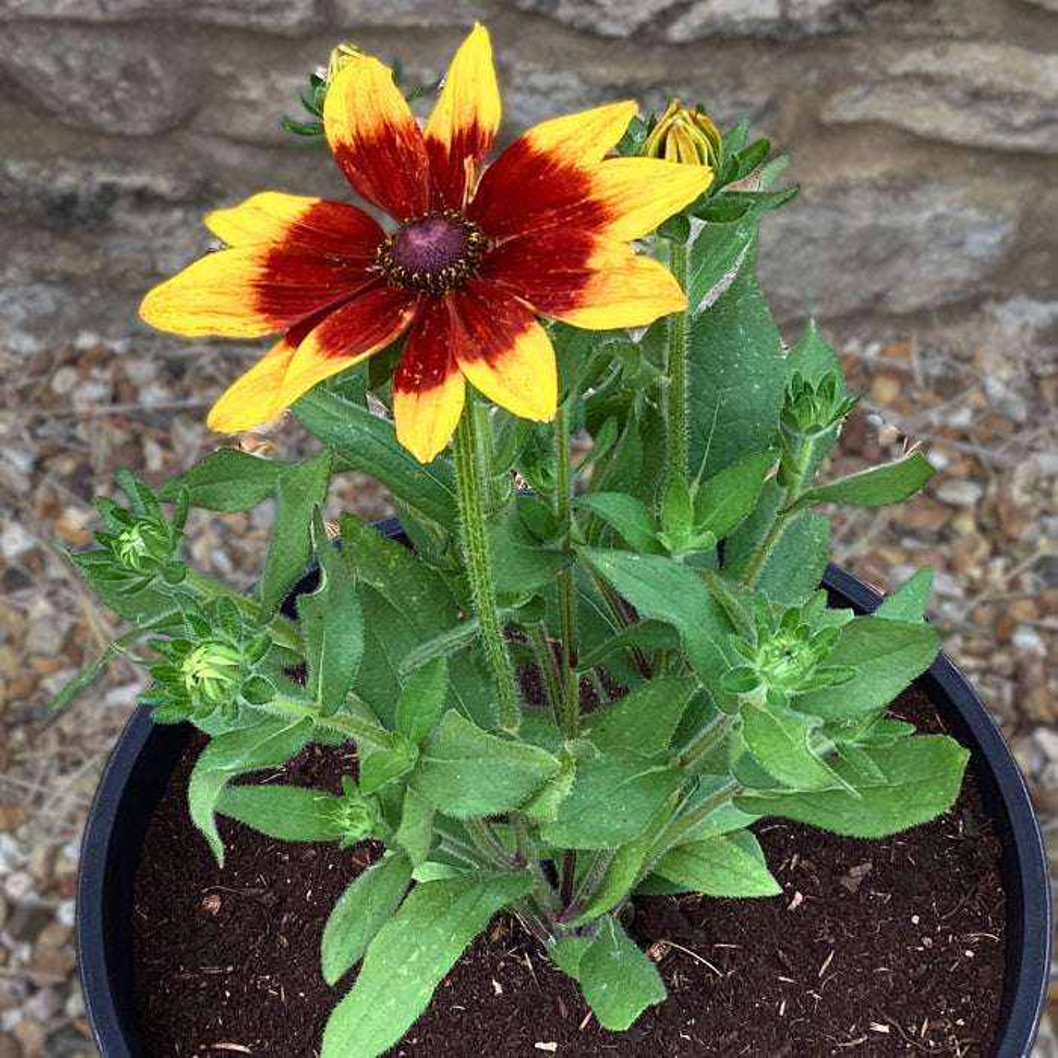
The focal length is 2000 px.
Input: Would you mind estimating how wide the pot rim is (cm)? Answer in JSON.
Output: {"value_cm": 24.8}
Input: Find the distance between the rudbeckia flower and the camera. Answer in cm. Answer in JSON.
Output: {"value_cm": 36.0}
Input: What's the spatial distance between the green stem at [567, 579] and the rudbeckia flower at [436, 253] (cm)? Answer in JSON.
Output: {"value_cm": 11.6}
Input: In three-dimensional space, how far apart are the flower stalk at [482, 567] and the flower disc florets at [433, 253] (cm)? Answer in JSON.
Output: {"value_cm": 6.3}
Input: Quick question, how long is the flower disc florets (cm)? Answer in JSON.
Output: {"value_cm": 2.0}
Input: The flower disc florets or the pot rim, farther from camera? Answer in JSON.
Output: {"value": "pot rim"}
